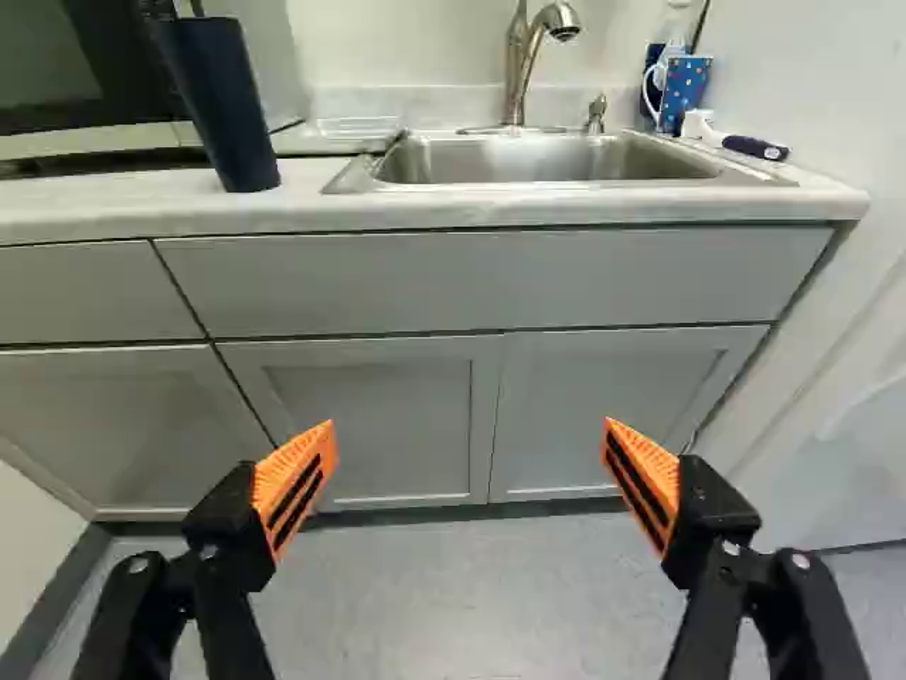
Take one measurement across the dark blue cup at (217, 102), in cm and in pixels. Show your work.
True size: about 8.0 cm
Edge pixels: (187, 111), (258, 92)
Size in pixels = sqrt((258 - 187)^2 + (111 - 92)^2) = 73 px
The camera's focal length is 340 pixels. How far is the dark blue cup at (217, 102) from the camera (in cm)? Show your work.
Depth = focal length * true size / size in pixels = 340 * 8.0 / 73 = 37.3 cm
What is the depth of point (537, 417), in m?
0.666
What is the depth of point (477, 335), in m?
0.543
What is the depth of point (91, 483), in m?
0.711
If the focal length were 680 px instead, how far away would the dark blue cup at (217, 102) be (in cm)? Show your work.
Depth = focal length * true size / size in pixels = 680 * 8.0 / 73 = 74.5 cm
